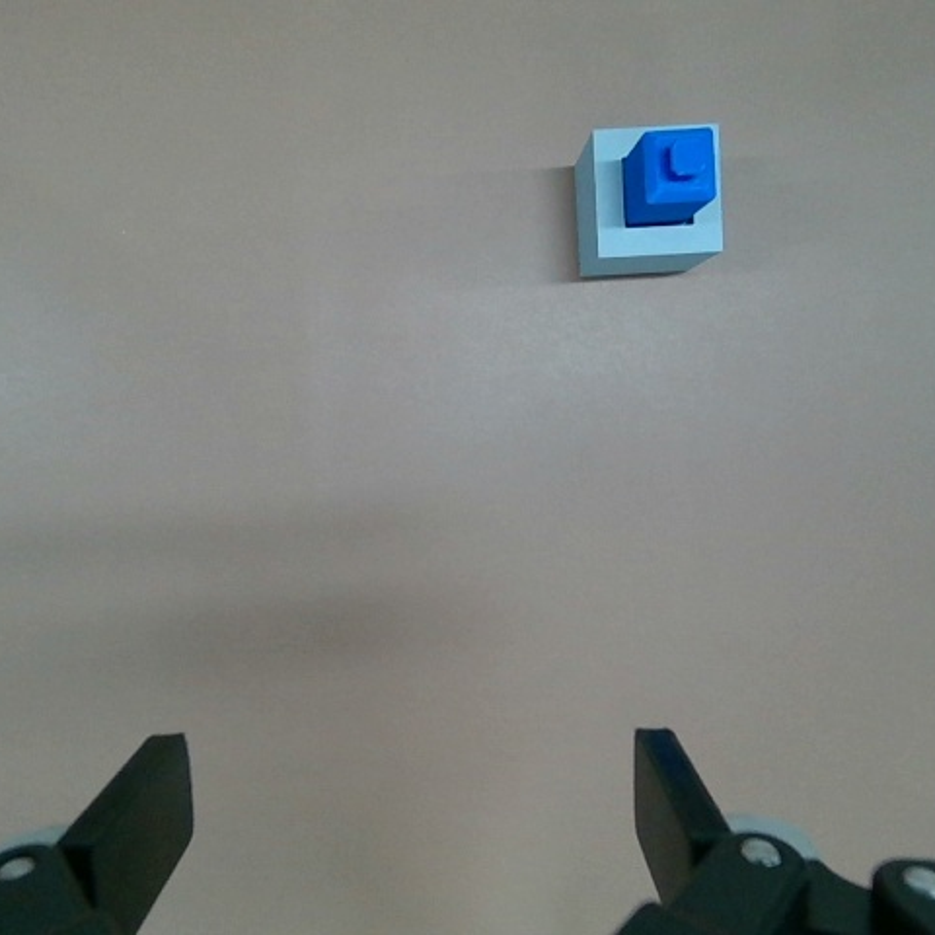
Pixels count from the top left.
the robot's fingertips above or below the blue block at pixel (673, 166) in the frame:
below
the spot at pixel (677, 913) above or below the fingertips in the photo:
below
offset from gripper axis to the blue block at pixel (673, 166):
13.9 cm to the right / 20.3 cm up
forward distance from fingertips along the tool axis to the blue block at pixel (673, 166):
35.1 cm
